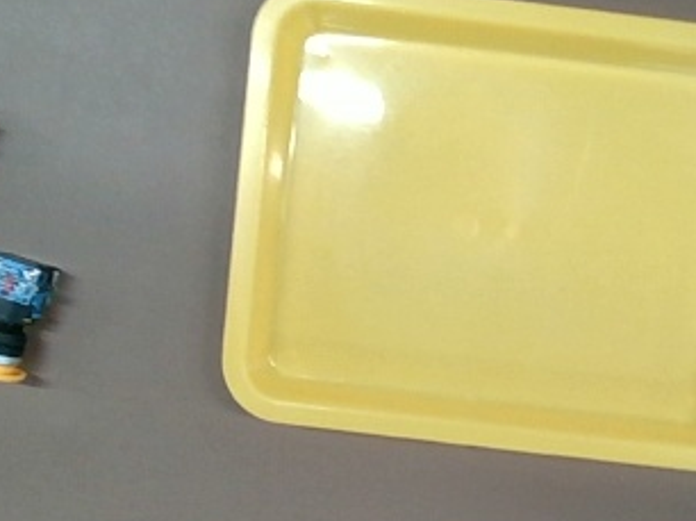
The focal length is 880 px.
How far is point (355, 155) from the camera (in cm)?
55.0
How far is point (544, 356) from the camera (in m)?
0.564
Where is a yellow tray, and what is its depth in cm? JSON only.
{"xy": [515, 224], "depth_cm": 55.4}
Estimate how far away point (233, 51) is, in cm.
54.3
